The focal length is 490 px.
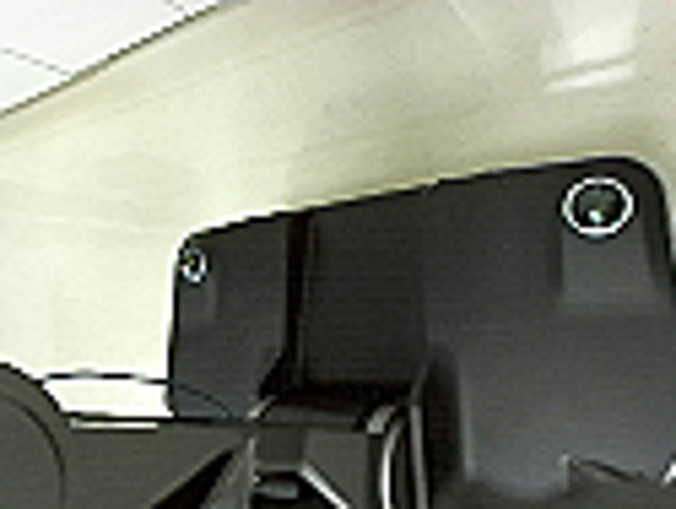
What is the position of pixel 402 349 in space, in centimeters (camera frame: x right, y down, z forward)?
(7.3, 10.7, 55.5)

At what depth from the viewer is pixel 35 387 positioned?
0.230 metres

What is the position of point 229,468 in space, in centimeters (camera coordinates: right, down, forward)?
(-3.1, 6.2, 14.0)

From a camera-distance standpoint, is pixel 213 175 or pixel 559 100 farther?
pixel 213 175

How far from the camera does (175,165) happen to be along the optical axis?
1180mm

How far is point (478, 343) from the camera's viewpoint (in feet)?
1.589

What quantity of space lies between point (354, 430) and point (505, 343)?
16.8 centimetres

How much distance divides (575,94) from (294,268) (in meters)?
0.487

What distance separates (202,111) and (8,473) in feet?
3.436

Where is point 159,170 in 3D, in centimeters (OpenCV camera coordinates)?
(-44.4, -20.9, 121.2)

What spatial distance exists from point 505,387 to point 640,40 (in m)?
0.546

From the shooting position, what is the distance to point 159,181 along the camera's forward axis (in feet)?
3.968

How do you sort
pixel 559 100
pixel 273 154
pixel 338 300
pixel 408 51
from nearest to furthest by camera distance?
pixel 338 300 → pixel 559 100 → pixel 408 51 → pixel 273 154

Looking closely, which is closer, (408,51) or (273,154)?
(408,51)

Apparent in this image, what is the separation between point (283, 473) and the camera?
0.405m

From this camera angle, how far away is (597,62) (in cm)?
71.2

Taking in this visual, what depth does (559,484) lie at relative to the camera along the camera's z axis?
434 millimetres

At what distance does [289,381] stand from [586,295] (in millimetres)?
360

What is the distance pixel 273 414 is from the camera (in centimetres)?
51.7

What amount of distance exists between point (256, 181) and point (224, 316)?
42.2 cm

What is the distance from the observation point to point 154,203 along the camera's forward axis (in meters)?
1.218

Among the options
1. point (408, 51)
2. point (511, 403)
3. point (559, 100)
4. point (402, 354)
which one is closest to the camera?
point (511, 403)

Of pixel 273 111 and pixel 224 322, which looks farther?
pixel 273 111
